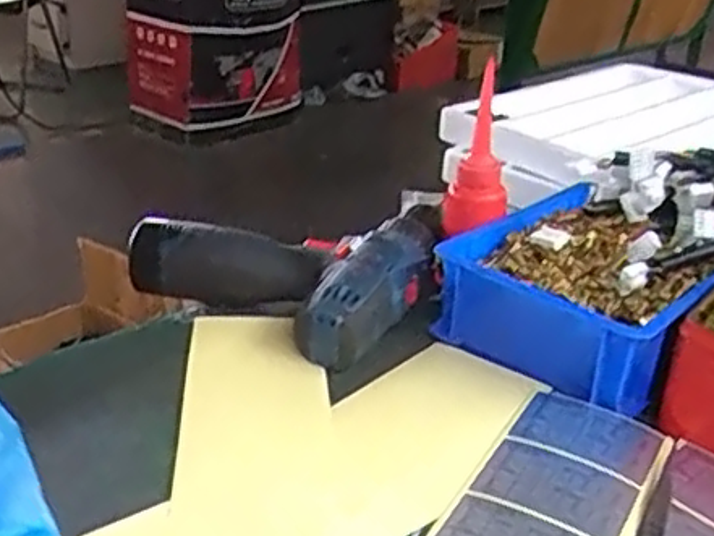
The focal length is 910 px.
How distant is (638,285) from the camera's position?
577 millimetres

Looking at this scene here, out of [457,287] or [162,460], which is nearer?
[162,460]

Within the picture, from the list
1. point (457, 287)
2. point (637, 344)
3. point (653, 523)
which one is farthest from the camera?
point (457, 287)

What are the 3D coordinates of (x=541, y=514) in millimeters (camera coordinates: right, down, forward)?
(91, 122, 463)

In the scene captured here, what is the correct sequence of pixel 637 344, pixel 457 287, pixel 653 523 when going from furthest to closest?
pixel 457 287
pixel 637 344
pixel 653 523

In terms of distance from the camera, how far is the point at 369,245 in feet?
2.08

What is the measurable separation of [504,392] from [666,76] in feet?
1.97

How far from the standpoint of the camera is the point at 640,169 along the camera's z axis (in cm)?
63.1

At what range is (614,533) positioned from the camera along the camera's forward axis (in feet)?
1.50

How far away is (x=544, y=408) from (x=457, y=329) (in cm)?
8.6

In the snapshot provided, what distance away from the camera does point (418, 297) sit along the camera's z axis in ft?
2.08

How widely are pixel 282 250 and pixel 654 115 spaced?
0.64 metres

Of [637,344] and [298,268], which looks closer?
[637,344]

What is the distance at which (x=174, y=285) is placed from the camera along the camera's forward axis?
0.63m

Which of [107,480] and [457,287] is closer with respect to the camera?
[107,480]

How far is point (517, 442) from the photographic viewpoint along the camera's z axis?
1.697ft

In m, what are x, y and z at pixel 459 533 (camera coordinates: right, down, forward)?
(0.049, 0.129, 0.451)

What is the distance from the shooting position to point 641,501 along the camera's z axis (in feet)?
1.58

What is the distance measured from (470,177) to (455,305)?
9.9 centimetres

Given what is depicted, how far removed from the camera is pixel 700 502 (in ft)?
1.62

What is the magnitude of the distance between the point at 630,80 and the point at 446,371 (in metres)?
0.64

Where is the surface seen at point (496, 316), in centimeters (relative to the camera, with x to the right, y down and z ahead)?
(8.7, 3.0, 58.3)

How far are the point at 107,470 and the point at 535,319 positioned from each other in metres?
0.27
